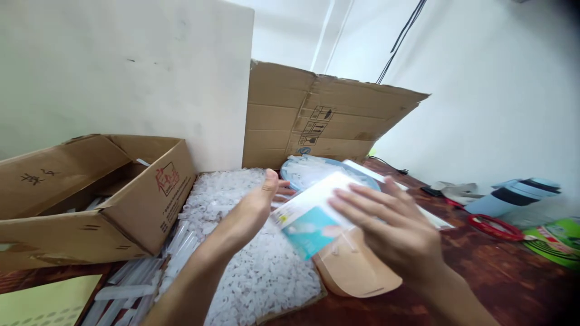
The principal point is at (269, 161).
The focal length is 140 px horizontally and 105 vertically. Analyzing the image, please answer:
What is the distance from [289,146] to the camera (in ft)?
2.003

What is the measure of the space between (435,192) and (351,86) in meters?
0.764

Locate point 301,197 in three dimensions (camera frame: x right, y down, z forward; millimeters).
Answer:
(49, 73, 216)

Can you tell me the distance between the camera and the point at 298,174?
49.1cm

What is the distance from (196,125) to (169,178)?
219mm

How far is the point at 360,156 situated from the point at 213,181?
0.711 metres

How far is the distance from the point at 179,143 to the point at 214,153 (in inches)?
5.28

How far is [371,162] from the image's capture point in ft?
2.991

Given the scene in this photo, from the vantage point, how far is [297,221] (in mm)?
195

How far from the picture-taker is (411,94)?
0.482 meters

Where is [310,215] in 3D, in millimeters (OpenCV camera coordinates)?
(57, 99, 195)

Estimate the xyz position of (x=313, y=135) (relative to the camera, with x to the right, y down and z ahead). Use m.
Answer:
(0.183, -0.148, 0.589)

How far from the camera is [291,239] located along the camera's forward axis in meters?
0.181

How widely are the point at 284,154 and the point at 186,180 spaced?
0.396 metres

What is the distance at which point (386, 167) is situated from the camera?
85.6 centimetres

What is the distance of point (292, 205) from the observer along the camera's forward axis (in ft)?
0.695

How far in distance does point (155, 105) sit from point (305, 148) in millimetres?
541

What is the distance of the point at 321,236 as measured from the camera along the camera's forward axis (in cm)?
17.6
